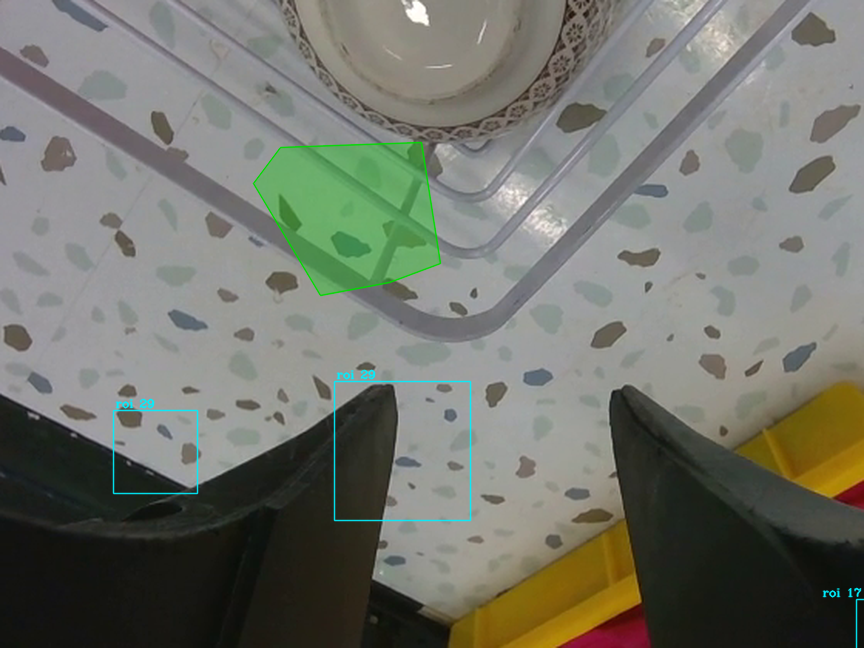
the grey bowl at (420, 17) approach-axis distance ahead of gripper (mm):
78
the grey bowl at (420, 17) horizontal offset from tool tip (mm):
left by 21
